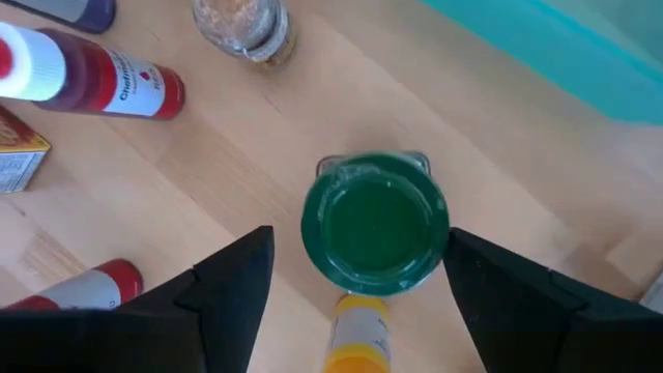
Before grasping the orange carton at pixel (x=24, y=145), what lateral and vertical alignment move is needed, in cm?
left: 20.8 cm, up: 0.3 cm

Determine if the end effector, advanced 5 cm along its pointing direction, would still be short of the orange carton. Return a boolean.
true

